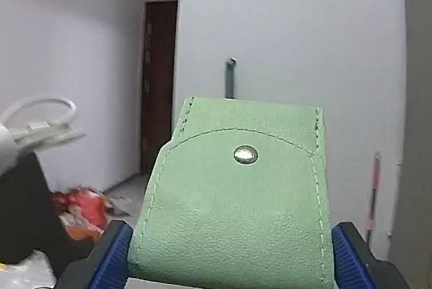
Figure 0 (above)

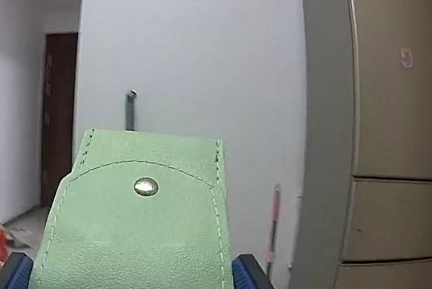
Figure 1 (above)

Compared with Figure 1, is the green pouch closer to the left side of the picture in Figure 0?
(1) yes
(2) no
(2) no
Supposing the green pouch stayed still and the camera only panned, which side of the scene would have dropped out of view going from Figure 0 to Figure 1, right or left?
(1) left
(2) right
(1) left
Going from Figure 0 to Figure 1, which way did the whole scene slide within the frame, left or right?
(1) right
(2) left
(2) left
